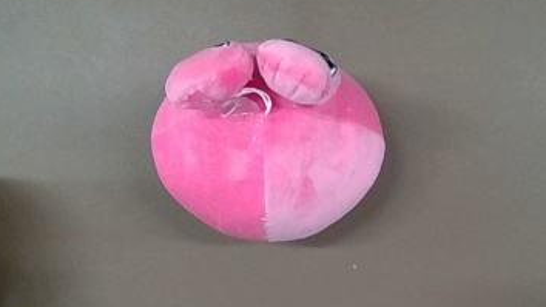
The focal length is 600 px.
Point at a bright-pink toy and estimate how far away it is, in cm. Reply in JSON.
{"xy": [266, 134], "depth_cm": 41.8}
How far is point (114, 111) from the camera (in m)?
0.57
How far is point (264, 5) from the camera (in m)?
0.55
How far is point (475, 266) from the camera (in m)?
0.57
